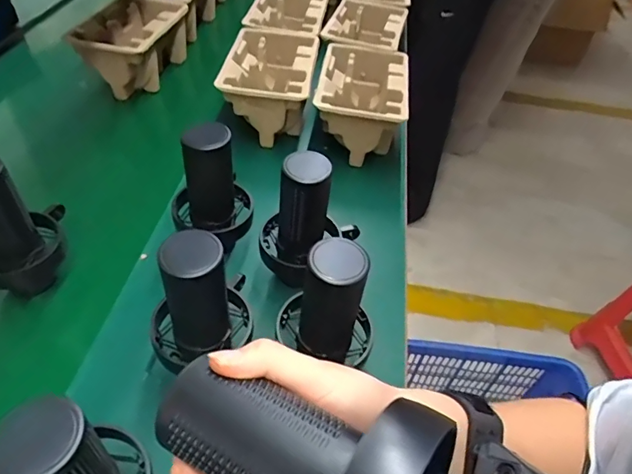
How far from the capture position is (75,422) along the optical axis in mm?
287

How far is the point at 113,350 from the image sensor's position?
1.641 feet

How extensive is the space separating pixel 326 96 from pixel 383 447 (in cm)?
57.9

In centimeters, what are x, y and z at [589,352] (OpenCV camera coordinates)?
(80.1, 33.9, 136.2)

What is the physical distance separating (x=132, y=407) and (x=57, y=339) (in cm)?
19.7

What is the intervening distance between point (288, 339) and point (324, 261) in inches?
5.10

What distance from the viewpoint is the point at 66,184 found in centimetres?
84.6

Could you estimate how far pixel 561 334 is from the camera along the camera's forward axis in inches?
54.20

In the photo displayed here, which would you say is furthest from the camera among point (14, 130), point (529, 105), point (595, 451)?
point (529, 105)

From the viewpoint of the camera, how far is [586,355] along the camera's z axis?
4.503 feet

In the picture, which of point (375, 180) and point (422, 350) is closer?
point (375, 180)

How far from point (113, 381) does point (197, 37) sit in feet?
2.577

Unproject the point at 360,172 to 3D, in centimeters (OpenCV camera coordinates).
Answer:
(7.3, -10.7, 76.2)

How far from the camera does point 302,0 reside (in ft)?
3.077

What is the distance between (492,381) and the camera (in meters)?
1.086

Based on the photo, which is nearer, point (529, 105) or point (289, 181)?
point (289, 181)

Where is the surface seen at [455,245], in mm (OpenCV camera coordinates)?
(542, 33, 1802)

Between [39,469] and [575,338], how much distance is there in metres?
1.415

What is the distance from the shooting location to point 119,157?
872 millimetres

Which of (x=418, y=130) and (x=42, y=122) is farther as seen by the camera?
(x=418, y=130)

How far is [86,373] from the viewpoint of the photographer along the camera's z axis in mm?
479

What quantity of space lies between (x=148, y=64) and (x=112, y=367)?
0.557m

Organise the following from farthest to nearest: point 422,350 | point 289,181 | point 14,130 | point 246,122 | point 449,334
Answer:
1. point 449,334
2. point 422,350
3. point 14,130
4. point 246,122
5. point 289,181
